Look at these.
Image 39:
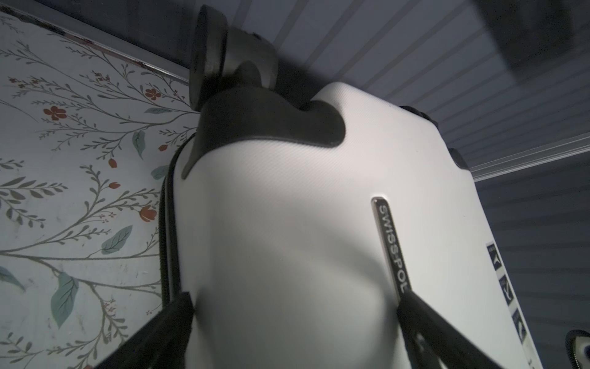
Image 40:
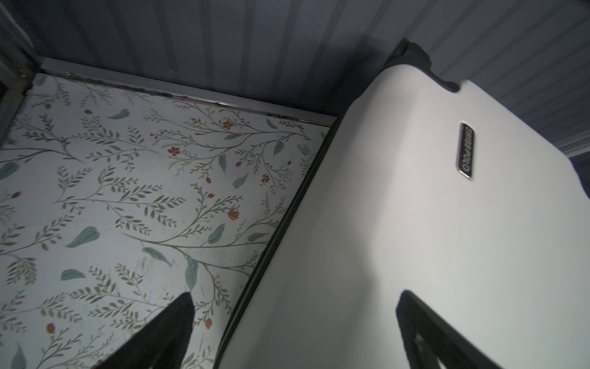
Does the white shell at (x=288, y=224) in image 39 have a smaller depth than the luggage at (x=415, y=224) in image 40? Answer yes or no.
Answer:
Yes.
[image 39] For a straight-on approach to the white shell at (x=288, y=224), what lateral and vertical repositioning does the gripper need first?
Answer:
Left: 0.2 centimeters; up: 3.6 centimeters.
